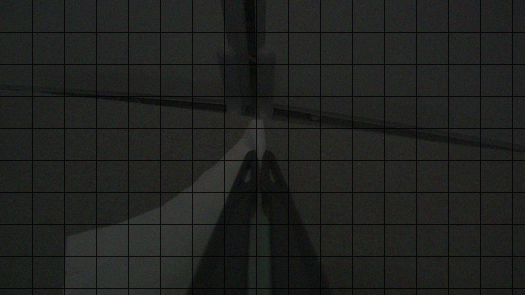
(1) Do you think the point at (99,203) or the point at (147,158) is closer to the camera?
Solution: The point at (99,203).
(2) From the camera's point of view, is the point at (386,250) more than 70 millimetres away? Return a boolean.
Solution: True
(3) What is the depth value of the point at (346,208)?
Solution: 148 millimetres.
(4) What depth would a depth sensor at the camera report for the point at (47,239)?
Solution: 129 millimetres.
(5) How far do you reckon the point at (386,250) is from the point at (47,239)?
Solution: 228 millimetres.
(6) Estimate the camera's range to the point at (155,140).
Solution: 179 millimetres.
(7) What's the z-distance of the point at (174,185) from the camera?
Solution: 156 millimetres.
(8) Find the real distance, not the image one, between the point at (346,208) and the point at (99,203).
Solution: 180 millimetres.
